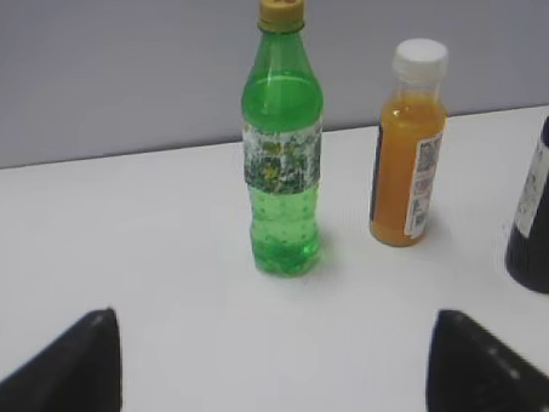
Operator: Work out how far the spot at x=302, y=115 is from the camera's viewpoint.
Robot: 38.7cm
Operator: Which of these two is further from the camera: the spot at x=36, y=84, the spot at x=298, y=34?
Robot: The spot at x=36, y=84
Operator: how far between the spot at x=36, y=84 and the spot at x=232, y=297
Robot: 29.9cm
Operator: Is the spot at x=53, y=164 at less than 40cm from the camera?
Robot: No
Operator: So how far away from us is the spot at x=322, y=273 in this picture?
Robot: 48.7cm
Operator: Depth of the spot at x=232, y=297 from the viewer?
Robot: 46.5cm
